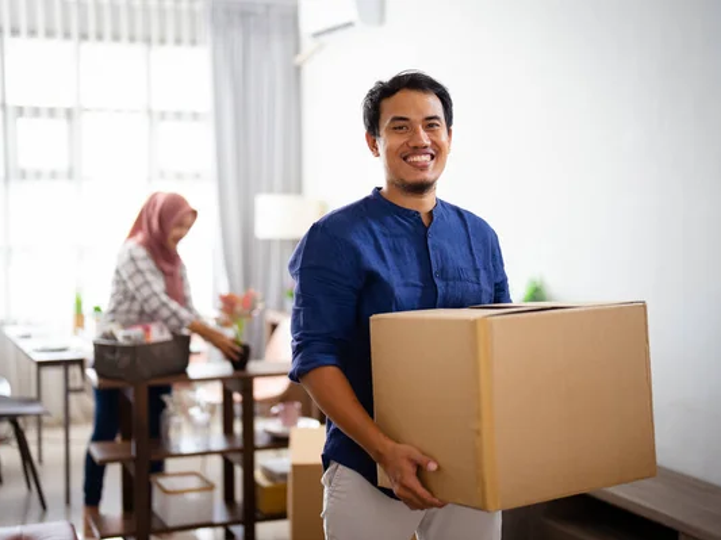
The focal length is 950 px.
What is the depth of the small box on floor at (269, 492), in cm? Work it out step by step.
Edge pixels: (260, 469), (260, 514)
Physical span: about 16.9 cm
Span in pixels = 514 - 469 = 45 px
Depth = focal length * physical span / span in pixels = 950 * 16.9 / 45 = 356.8 cm
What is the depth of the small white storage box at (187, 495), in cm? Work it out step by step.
Edge pixels: (152, 499), (214, 499)
Physical span: about 23.0 cm
Span in pixels = 214 - 152 = 62 px
Depth = focal length * physical span / span in pixels = 950 * 23.0 / 62 = 352.4 cm
